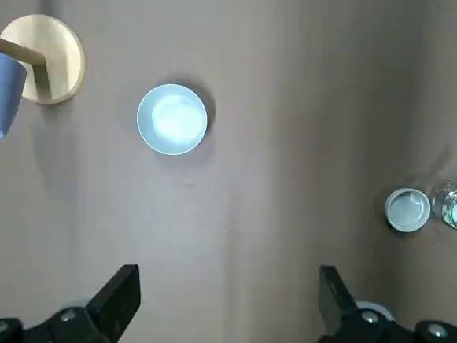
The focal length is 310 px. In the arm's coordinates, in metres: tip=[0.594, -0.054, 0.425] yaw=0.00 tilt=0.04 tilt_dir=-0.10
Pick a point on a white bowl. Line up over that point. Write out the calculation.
White bowl: pixel (171, 112)
Spot straight below the gripper: (238, 168)
Error right in the image ~ -0.119 m
Error up in the image ~ 0.105 m
Image right, in the arm's axes = (cos(yaw), sin(yaw)) = (cos(0.00), sin(0.00)) = (1.000, 0.000)
Image up, in the arm's axes = (-sin(yaw), cos(yaw)) = (0.000, 1.000)
Move = error right * image right + error up * image up = -0.119 * (1.000, 0.000) + 0.105 * (0.000, 1.000) = (-0.119, 0.105) m
Target = tip + move = (0.594, -0.054) + (-0.119, 0.105) = (0.475, 0.051) m
Length of the move = sqrt((-0.119)**2 + 0.105**2) = 0.159 m
Lined up before moving (within 0.02 m)? 0.159 >= 0.02, so no
